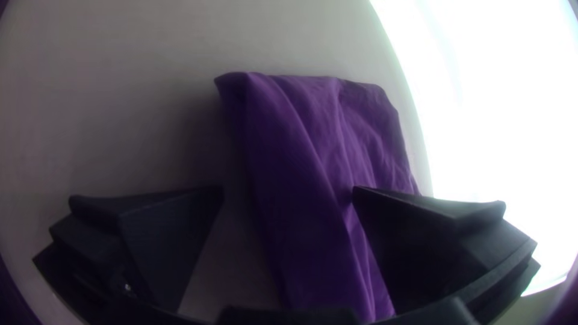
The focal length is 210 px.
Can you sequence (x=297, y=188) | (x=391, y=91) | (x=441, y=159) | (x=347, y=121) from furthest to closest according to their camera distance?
(x=441, y=159), (x=391, y=91), (x=347, y=121), (x=297, y=188)

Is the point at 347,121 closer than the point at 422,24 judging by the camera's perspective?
Yes

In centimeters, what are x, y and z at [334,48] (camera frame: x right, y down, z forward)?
(5.5, -11.0, 23.4)

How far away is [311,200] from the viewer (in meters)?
0.087

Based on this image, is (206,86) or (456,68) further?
(456,68)

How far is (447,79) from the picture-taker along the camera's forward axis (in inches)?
17.31

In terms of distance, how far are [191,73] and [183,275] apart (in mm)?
113

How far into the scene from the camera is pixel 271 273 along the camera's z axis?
12.0 centimetres

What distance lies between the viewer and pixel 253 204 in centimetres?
12.8

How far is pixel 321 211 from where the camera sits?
8.7 centimetres

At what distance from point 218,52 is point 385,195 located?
0.443 ft

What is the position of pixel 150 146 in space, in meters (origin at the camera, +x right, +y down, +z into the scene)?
(-0.075, 0.005, 0.094)

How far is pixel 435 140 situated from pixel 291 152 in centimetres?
59.5

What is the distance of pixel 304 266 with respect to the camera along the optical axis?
0.089 metres

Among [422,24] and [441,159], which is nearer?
[422,24]

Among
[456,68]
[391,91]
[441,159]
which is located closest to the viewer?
[391,91]

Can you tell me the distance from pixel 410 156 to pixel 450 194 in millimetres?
347

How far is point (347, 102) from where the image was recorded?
164 millimetres

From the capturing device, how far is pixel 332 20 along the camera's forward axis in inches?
9.95

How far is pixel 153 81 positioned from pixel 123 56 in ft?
0.093

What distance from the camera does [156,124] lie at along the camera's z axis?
9.8 cm

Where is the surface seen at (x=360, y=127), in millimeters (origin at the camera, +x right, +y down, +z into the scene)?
(57, -8, 159)

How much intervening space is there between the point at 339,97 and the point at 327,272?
0.404 feet
